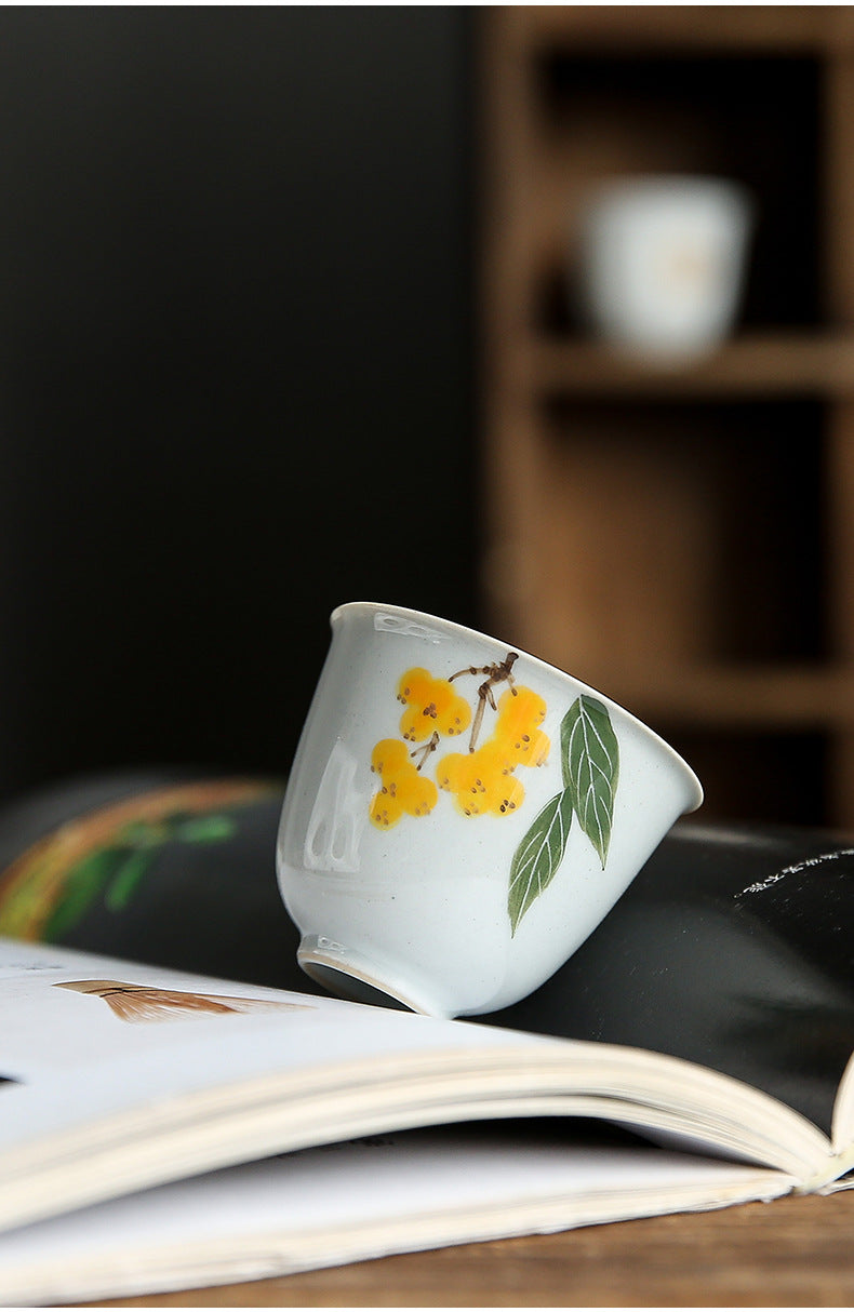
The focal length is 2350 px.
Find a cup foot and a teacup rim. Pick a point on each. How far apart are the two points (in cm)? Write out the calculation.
Cup foot: at (358, 978), depth ≈ 37.2 cm
Teacup rim: at (532, 659), depth ≈ 36.7 cm
Gap across the image ≈ 5.7 cm
Depth gap = 37.2 - 36.7 = 0.5 cm
Distance = √(gap across the image² + depth gap²) = √(5.7² + 0.5²) = 5.7 cm
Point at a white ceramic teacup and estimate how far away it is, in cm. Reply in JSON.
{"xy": [462, 815], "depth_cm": 36.7}
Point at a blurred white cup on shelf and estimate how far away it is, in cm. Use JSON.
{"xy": [665, 263], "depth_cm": 88.3}
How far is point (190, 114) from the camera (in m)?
1.076
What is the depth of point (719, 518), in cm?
98.6
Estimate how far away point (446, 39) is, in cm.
106.2
